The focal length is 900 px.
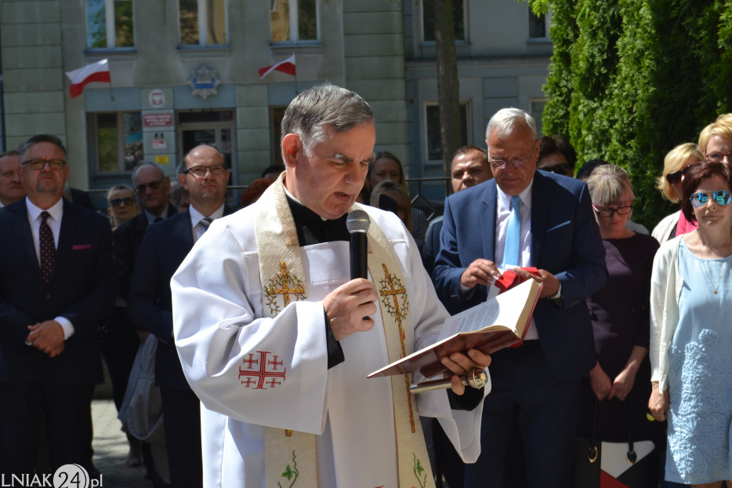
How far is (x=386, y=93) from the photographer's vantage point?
884 inches

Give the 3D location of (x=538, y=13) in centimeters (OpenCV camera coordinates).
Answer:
(264, -351, 1364)

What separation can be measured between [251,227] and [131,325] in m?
4.46

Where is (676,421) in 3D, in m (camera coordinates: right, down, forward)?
(1.63, 0.93, 4.68)

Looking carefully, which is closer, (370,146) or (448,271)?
(370,146)

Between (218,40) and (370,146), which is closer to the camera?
(370,146)

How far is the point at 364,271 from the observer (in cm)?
266

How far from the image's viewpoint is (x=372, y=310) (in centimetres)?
261

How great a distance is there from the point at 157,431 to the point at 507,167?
111 inches

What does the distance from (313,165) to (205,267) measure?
1.51 ft

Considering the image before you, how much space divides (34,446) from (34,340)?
0.65 m

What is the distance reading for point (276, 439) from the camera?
2773 mm

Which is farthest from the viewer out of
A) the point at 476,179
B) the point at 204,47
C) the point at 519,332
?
the point at 204,47

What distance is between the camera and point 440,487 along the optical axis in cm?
546

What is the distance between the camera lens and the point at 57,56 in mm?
22278

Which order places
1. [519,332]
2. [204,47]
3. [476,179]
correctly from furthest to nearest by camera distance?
1. [204,47]
2. [476,179]
3. [519,332]

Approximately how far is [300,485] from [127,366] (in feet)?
15.6

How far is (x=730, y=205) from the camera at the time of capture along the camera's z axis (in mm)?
4606

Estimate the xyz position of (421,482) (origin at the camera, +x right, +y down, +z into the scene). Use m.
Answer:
(0.18, 0.78, 2.93)

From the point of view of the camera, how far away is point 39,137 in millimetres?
5542

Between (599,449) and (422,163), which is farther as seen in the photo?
(422,163)

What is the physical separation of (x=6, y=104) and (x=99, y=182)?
2913mm

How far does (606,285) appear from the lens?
5096 mm
